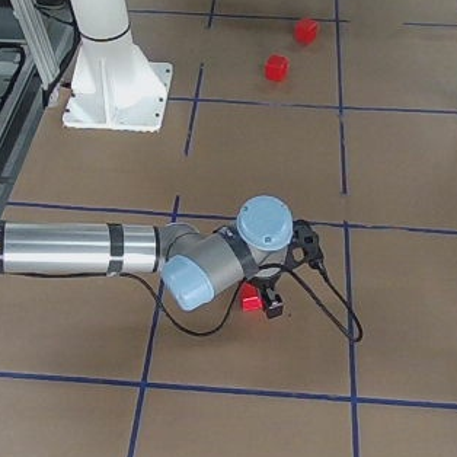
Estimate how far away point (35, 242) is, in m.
0.75
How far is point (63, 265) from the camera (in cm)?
77.7
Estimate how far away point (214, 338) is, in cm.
107.7
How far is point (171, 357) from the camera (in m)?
1.06
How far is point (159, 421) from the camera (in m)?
0.98
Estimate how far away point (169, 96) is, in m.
1.48
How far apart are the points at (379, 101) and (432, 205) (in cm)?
37.7
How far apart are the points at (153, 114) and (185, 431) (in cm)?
82.8
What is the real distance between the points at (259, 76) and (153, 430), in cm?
101.2
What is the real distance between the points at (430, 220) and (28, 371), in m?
0.93
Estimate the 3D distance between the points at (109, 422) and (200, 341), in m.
0.22
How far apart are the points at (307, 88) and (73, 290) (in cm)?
84.5
